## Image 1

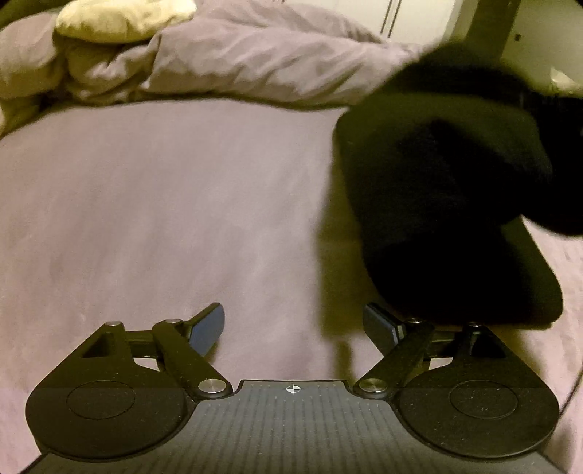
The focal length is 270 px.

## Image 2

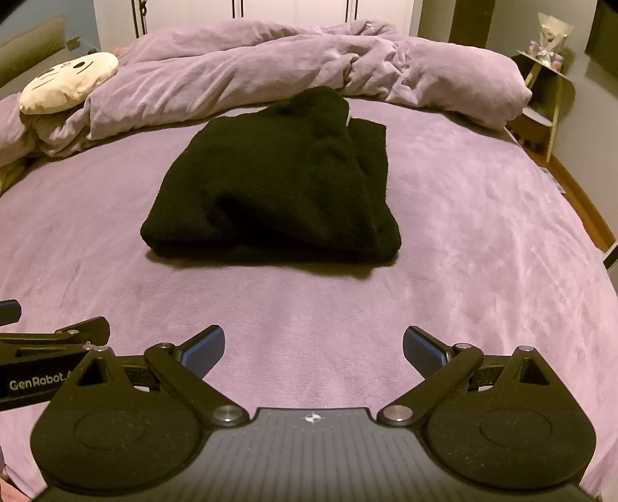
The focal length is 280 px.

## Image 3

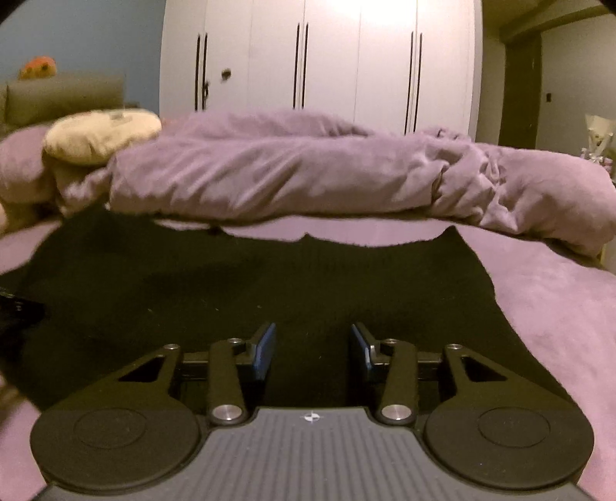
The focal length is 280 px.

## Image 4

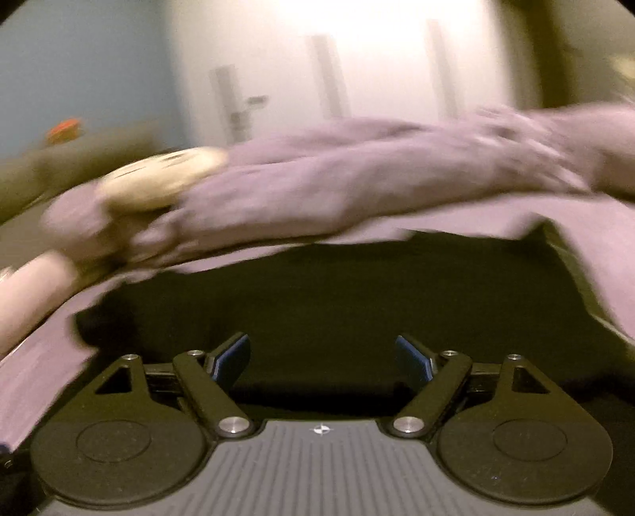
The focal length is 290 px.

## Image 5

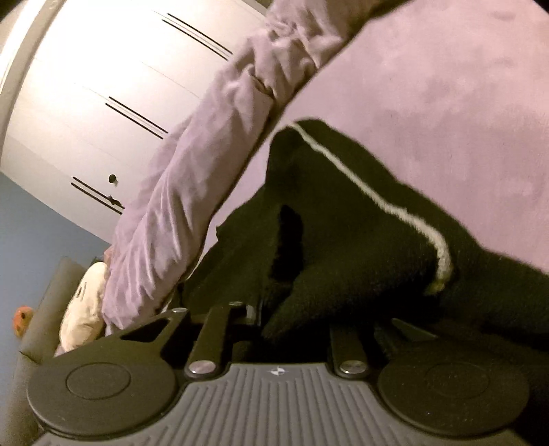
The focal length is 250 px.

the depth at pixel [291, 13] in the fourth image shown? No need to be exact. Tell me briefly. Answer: 152 cm, roughly.
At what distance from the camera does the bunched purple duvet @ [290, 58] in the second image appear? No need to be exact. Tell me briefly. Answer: Estimated at 52 cm.
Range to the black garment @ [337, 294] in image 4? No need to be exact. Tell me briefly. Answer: Roughly 31 cm.
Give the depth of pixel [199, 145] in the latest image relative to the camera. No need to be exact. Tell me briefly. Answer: 44 cm.
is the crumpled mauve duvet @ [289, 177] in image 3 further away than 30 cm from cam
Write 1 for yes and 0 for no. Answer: 1
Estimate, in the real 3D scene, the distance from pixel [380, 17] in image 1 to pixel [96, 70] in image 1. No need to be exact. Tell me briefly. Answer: Somewhere around 192 cm.
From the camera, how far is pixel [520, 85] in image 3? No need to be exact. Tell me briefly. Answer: Roughly 218 cm.
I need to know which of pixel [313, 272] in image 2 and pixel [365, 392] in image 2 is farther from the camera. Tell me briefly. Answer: Pixel [313, 272] in image 2 is further away.
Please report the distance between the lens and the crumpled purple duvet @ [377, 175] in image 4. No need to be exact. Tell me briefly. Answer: 49 cm.
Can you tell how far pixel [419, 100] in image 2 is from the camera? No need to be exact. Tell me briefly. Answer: 56 cm, roughly.
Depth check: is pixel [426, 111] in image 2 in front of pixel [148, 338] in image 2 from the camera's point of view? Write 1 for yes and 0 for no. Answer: 0
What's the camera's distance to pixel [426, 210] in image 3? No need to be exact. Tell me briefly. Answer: That's 50 cm.
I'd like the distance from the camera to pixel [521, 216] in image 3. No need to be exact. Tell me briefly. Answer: 43 cm, roughly.
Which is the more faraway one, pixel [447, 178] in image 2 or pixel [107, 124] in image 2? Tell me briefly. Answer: Pixel [107, 124] in image 2, by depth.
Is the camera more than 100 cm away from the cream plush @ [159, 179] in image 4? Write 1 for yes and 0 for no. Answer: 0
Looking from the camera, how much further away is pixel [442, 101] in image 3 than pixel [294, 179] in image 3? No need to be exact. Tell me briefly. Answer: Estimated 116 cm.
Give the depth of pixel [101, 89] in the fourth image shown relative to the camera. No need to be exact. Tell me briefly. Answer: It's roughly 128 cm from the lens.
